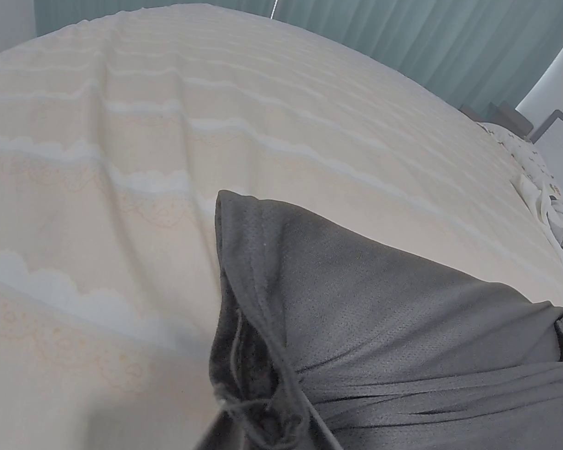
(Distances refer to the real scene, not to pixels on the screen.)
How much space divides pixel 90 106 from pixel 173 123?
0.240 ft

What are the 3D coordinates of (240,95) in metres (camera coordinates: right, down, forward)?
(-0.038, -0.127, 0.219)

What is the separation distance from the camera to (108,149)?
0.407ft

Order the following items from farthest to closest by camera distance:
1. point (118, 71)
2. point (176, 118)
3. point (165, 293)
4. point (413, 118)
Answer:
point (413, 118), point (118, 71), point (176, 118), point (165, 293)

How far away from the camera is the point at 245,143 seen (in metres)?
0.168

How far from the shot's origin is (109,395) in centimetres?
5.4

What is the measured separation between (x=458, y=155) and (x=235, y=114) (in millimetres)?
426

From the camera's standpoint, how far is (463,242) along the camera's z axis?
0.198 meters

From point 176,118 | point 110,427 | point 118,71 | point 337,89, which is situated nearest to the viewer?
point 110,427

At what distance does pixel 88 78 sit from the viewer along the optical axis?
172 millimetres

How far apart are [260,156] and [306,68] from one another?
0.997 ft

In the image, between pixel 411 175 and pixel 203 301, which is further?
pixel 411 175

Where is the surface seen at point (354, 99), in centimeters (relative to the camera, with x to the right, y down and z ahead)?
(10.8, -18.8, 33.5)

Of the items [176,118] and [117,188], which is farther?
[176,118]

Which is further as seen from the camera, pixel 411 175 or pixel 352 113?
pixel 352 113

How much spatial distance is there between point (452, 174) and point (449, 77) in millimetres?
1519

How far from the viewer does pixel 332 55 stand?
586 mm

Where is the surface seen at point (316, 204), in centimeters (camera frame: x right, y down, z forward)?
(2.2, -1.3, 15.1)

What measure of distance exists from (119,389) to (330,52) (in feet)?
2.666

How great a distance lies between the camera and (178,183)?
124mm

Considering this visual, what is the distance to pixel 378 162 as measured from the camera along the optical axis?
0.223 m

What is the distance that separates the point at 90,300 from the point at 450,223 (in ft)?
0.914

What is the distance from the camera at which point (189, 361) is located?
7.2 cm
